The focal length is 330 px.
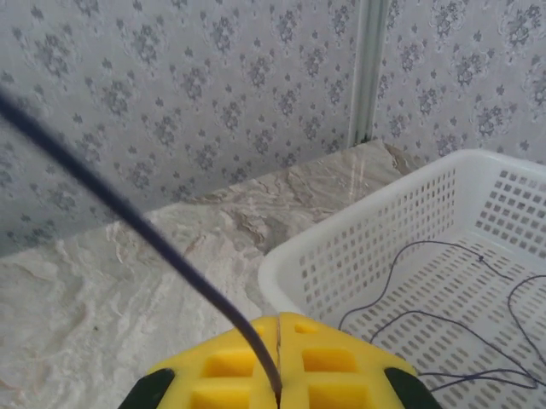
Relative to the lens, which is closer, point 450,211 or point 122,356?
point 122,356

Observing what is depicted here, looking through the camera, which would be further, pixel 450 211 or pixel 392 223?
pixel 450 211

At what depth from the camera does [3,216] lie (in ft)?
1.564

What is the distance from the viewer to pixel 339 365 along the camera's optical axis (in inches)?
2.81

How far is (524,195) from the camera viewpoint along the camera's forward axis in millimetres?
383

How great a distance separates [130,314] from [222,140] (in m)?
0.340

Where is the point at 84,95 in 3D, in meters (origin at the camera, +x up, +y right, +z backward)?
(0.151, -0.261, -0.455)

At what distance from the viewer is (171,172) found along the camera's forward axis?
577 mm

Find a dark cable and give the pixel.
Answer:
(128, 221)

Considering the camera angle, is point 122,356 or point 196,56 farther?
point 196,56

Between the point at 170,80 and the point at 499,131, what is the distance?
19.84 inches

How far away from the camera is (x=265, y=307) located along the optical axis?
1.181ft

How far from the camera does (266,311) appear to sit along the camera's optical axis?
35.4cm

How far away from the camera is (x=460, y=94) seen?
0.534 meters

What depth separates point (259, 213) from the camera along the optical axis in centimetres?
50.0

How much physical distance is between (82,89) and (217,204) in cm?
24.4

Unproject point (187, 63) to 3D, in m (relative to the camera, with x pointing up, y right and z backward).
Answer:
(0.215, -0.132, -0.502)

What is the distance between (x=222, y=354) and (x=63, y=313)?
376 millimetres
